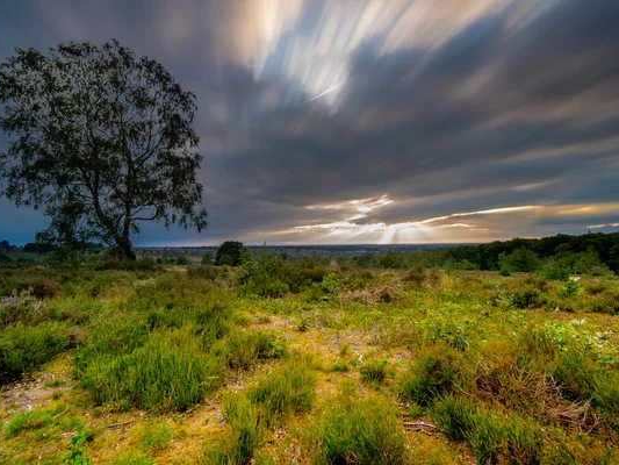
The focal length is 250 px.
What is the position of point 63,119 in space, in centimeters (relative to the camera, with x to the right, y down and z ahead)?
(-1701, -780, 1766)

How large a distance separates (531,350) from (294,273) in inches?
349

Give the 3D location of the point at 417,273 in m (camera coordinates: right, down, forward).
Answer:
(5.72, 2.21, 12.71)

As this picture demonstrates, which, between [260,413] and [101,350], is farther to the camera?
[101,350]

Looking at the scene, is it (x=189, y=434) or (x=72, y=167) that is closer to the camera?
(x=189, y=434)

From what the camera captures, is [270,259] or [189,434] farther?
[270,259]

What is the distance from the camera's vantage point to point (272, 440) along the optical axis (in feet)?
8.24

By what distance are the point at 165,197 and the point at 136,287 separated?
45.1 ft

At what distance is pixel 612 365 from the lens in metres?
2.96

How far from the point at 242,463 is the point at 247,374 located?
1.63 m

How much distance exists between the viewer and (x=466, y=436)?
7.81 ft

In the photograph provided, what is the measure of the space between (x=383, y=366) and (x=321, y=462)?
1.91 m

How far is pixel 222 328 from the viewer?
213 inches

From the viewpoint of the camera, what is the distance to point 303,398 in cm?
308

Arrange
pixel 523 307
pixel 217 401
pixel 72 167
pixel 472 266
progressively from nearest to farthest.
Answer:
pixel 217 401
pixel 523 307
pixel 72 167
pixel 472 266

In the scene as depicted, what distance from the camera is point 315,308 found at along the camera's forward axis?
804cm

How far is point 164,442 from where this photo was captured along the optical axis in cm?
254

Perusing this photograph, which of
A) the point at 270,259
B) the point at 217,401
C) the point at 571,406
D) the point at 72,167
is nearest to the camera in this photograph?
the point at 571,406

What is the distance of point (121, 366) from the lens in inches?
143

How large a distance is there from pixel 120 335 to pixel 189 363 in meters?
2.05

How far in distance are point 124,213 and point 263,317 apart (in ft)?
59.1

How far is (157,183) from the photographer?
19.5 metres

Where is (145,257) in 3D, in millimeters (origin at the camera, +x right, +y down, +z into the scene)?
(-13184, 2090, 20352)
